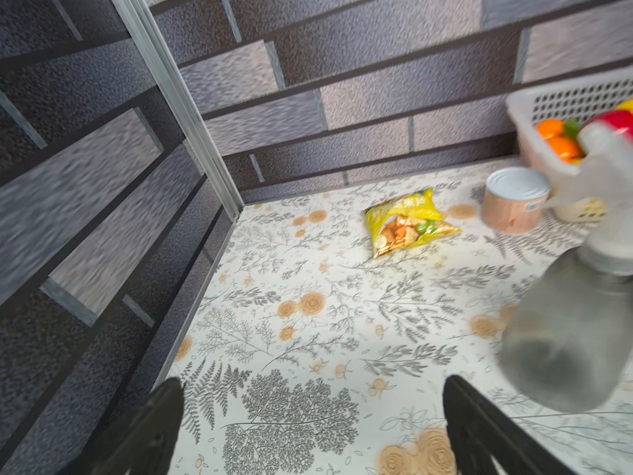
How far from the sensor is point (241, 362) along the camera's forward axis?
14.34 inches

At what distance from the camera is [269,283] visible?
1.499 feet

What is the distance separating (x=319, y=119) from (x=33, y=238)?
1.585 feet

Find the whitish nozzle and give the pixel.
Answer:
(617, 185)

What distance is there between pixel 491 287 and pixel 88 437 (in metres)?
0.539

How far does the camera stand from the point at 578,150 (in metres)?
0.393

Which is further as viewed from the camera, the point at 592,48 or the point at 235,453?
the point at 592,48

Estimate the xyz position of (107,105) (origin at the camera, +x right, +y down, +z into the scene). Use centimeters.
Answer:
(-32.3, -18.9, 39.9)

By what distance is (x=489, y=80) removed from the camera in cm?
49.4

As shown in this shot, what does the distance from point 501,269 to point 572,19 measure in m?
0.408

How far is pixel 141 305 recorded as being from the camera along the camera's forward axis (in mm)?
419

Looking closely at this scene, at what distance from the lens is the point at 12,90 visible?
289 mm

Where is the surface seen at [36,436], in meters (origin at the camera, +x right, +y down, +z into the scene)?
(-0.299, 0.198, 0.277)

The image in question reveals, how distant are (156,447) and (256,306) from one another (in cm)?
35.5

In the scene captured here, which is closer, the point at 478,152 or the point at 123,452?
the point at 123,452

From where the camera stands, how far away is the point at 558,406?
25.1 cm

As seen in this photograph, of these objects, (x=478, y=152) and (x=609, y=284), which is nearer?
(x=609, y=284)

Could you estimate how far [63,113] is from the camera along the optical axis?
33.7cm
